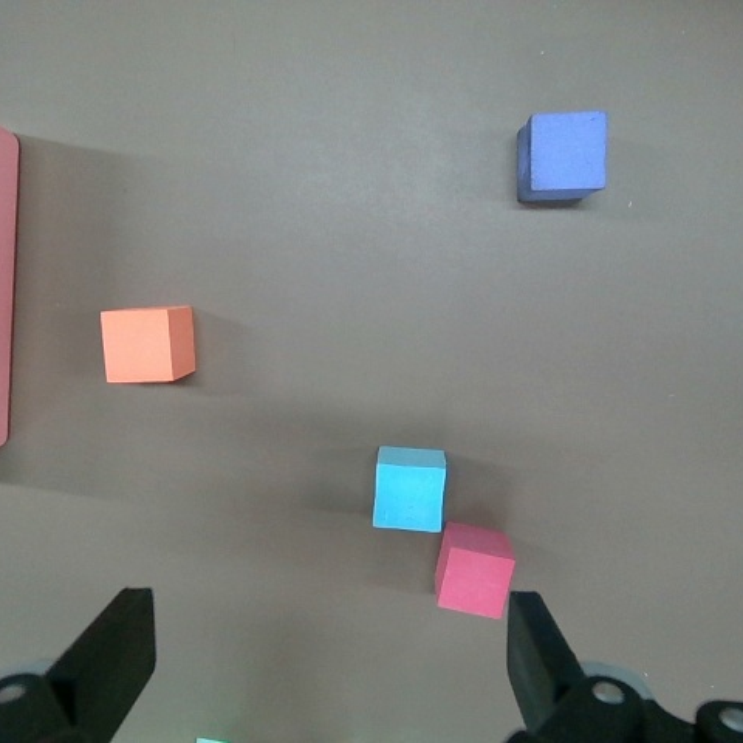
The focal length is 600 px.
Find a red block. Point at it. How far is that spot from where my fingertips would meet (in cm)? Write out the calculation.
Where the fingertips would meet: pixel (334, 605), depth ~ 16.4 cm
Red block: pixel (475, 568), depth ~ 52.9 cm
Forward = object depth - fingertip depth = 52.9 - 16.4 = 36.5 cm
Right of the fingertips ~ 10.2 cm
Down from the fingertips ~ 10.6 cm
Straight-line distance = sqrt(forward**2 + right**2 + down**2) = sqrt(36.5**2 + 10.2**2 + 10.6**2) = 39.4 cm
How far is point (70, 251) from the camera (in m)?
0.566
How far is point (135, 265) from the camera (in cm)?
56.4
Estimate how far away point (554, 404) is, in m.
0.563
